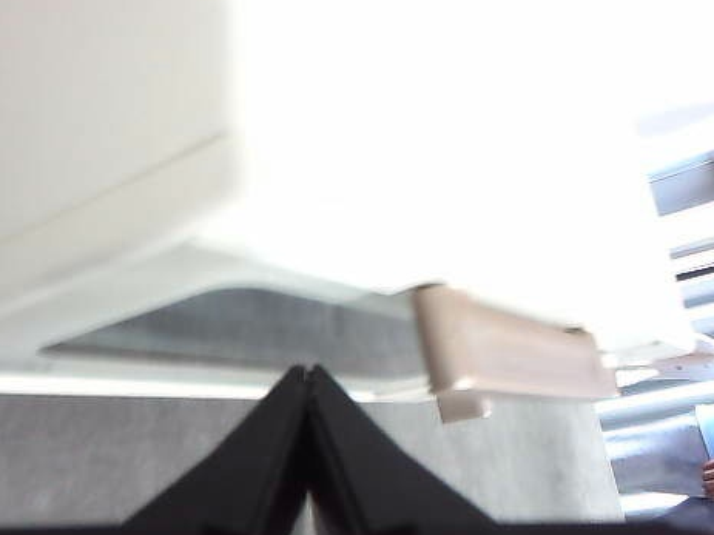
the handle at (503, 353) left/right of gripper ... Right.
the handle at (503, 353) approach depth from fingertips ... 6.5 centimetres.
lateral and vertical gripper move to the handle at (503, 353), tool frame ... 5.3 centimetres right, 2.4 centimetres down.
